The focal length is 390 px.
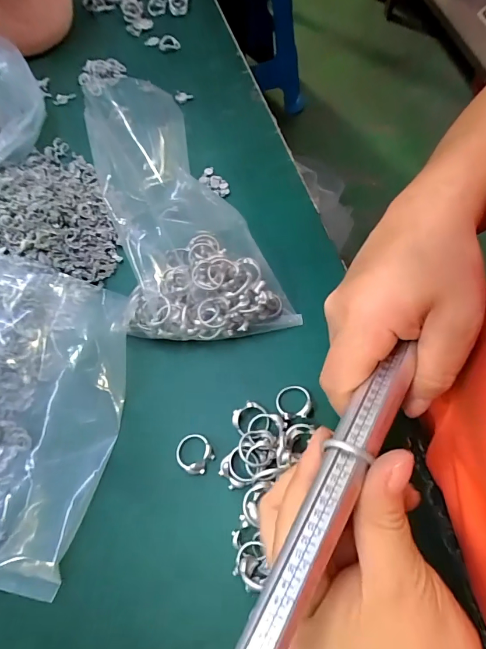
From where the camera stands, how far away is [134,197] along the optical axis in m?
0.34

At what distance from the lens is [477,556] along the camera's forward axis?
21.5 centimetres

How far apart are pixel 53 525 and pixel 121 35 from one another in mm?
518

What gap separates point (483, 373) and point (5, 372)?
305mm

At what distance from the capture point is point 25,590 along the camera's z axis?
0.23 m

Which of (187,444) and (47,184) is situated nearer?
(187,444)

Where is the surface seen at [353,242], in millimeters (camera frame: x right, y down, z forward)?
(226, -168, 797)

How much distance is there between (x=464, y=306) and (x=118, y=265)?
0.851ft

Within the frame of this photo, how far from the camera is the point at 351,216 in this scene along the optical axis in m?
0.78

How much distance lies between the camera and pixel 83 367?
0.955 feet

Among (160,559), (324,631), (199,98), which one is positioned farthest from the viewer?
(199,98)

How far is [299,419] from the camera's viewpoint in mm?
260

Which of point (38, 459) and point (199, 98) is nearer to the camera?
point (38, 459)

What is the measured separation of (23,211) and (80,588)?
0.930 feet

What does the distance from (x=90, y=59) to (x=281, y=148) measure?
0.26 meters

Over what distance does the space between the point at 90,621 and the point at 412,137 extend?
57.45 inches

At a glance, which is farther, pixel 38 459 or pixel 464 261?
pixel 38 459

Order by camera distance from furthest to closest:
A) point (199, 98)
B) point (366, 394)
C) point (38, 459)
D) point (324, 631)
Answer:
point (199, 98)
point (38, 459)
point (366, 394)
point (324, 631)

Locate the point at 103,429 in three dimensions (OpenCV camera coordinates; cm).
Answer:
(-9.8, 7.4, 27.2)

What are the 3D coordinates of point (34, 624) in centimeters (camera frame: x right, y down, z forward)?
(-12.2, 17.5, 22.7)

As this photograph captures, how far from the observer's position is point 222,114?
0.39 metres

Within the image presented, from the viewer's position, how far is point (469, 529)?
0.22 metres

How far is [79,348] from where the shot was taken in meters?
0.30
